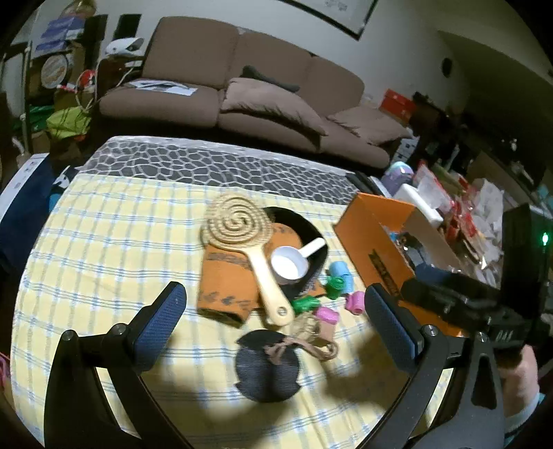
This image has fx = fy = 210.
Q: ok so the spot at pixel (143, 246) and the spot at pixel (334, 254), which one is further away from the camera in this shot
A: The spot at pixel (334, 254)
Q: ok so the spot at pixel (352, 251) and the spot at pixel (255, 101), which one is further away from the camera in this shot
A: The spot at pixel (255, 101)
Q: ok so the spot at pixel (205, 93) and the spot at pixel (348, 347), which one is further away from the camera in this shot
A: The spot at pixel (205, 93)
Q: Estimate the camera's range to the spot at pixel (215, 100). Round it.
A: 89 cm
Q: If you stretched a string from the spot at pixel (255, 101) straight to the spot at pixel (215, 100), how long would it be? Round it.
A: 22 cm
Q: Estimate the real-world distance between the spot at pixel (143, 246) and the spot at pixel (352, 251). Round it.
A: 33 cm
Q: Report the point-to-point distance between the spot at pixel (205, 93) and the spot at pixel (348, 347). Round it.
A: 119 cm
